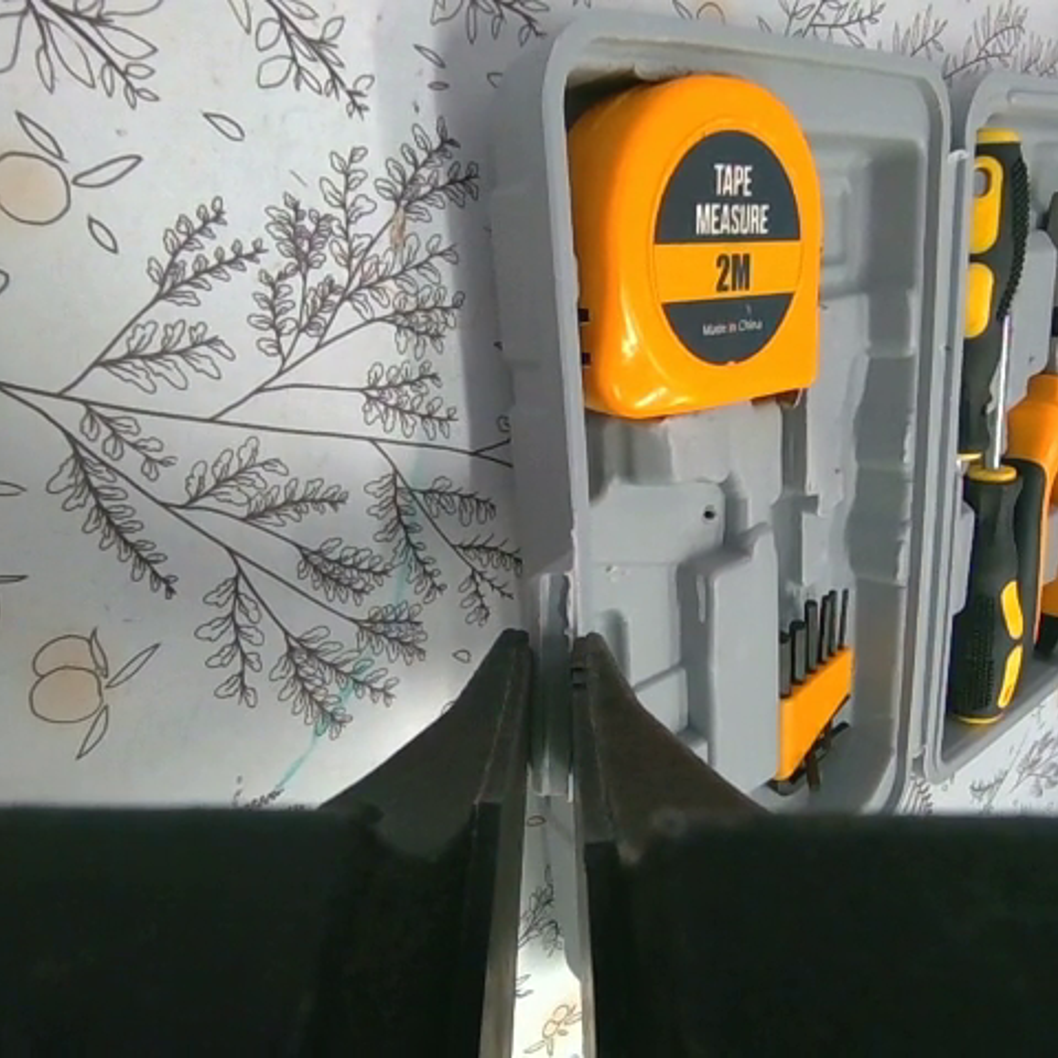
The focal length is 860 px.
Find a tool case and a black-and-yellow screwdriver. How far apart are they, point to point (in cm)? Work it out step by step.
Tool case: at (679, 538), depth ≈ 18.3 cm
Black-and-yellow screwdriver: at (988, 629), depth ≈ 26.3 cm
Difference in the image plane ≈ 11.0 cm
Depth difference = 26.3 - 18.3 = 8.0 cm
Straight-line distance = √(difference in the image plane² + depth difference²) = √(11.0² + 8.0²) = 13.6 cm
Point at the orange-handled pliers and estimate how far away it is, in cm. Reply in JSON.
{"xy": [1056, 424], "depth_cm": 26.2}
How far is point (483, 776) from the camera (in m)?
0.084
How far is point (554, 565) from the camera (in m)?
0.152
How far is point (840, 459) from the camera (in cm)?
21.9
